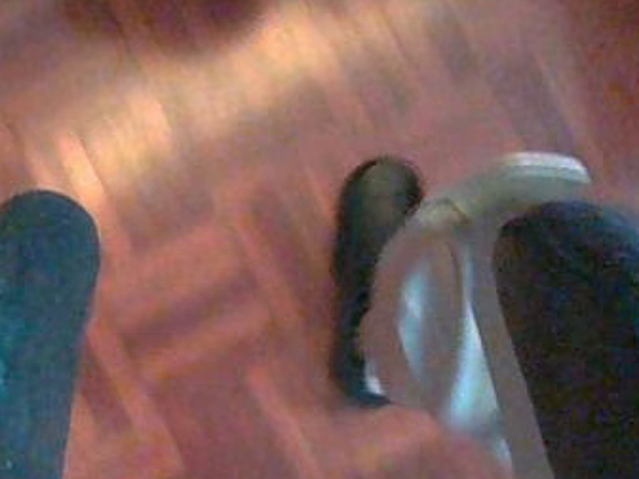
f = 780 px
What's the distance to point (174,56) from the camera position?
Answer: 0.617 metres
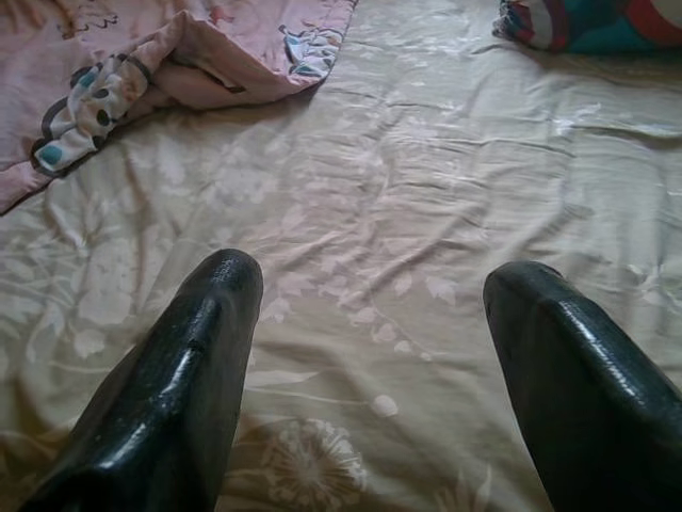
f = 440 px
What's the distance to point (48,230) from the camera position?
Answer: 0.479 metres
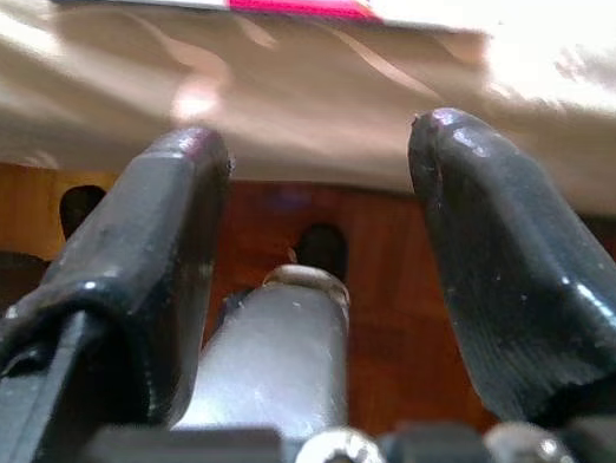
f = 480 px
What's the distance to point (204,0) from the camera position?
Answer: 0.212 metres
